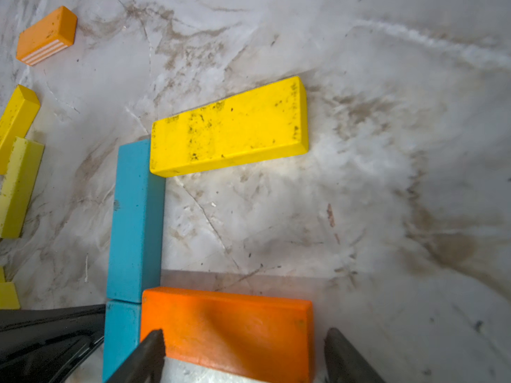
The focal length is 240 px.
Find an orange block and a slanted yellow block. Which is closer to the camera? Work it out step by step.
Orange block: at (241, 334), depth ≈ 10.0 cm
Slanted yellow block: at (26, 155), depth ≈ 22.0 cm
Comparison: 10.0 < 22.0
Closer to the camera: orange block
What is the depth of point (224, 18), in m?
0.145
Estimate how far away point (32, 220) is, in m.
0.224
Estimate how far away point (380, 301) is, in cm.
9.1
